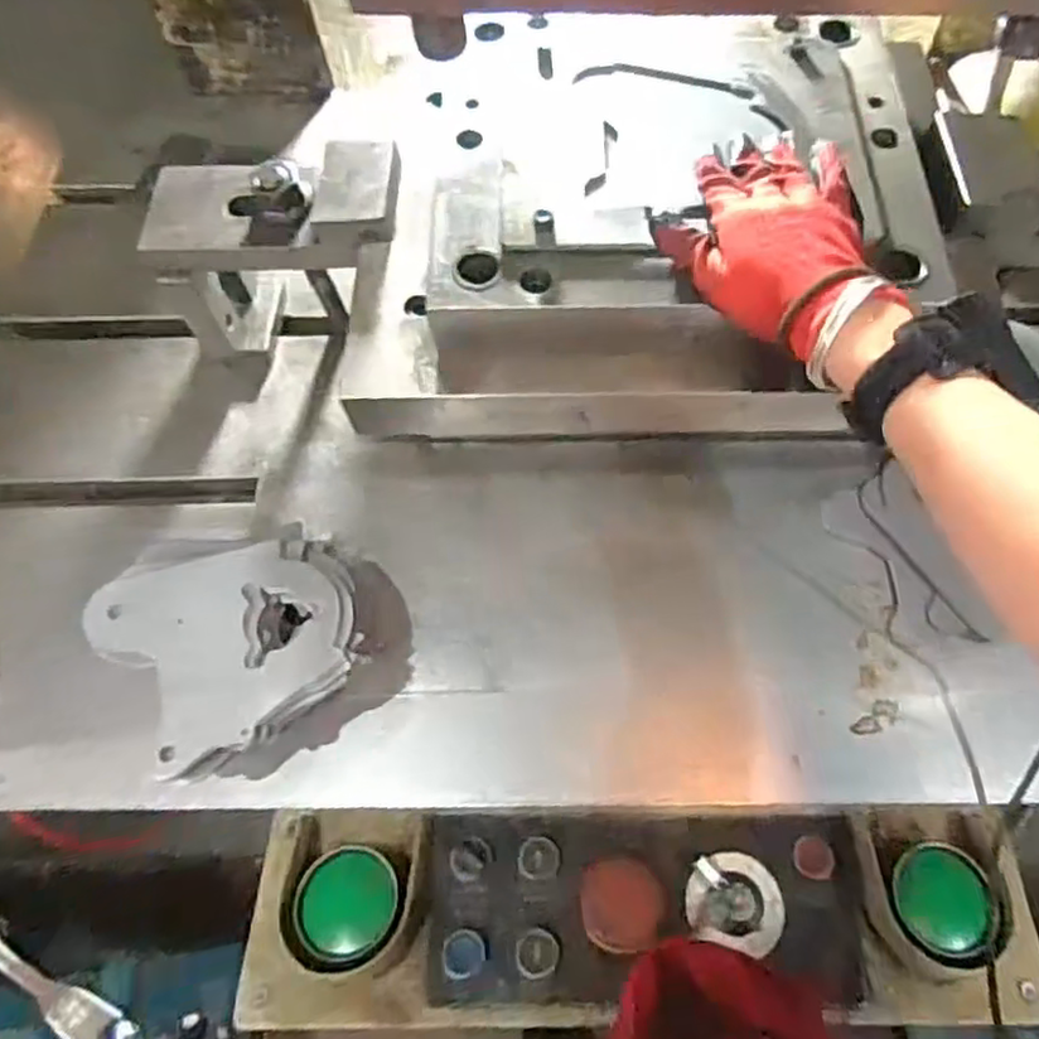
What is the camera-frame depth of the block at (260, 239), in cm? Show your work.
Edge pixels: (138, 236), (393, 236)
Real size parallel to the image plane ≈ 19.8 cm
Size in pixels = 393 - 138 = 255 px
Focal length ≈ 810 px
Distance from the camera = focal length × real size / size in pixels = 810 × 19.8 / 255 = 62.9 cm
